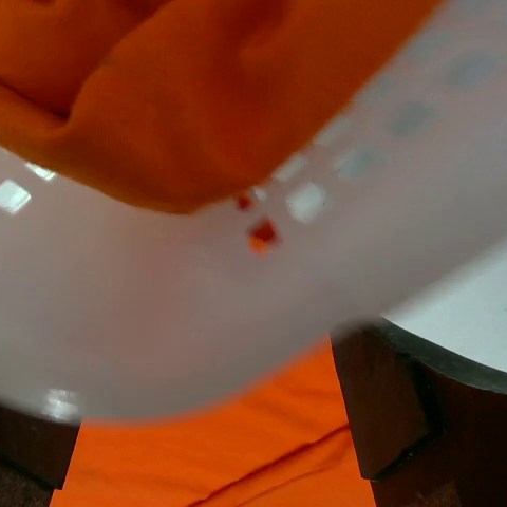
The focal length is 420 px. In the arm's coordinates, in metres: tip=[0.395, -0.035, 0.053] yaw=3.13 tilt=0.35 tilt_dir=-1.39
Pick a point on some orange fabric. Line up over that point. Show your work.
Orange fabric: at (275, 448)
Going straight down, the gripper lands at: (225, 247)
Offset right in the image ~ 0.029 m
Offset up in the image ~ -0.142 m
Image right, in the arm's axes = (cos(yaw), sin(yaw)) = (cos(3.13), sin(3.13)) = (-1.000, 0.012)
Image up, in the arm's axes = (-sin(yaw), cos(yaw)) = (-0.012, -1.000)
Move = offset right * image right + offset up * image up = 0.029 * (-1.000, 0.012) + (-0.142) * (-0.012, -1.000) = (-0.027, 0.142) m
Target = tip + move = (0.395, -0.035) + (-0.027, 0.142) = (0.368, 0.107) m
Length of the move = sqrt((-0.027)**2 + 0.142**2) = 0.145 m
Lined up already (within 0.02 m)? 0.145 >= 0.02, so no
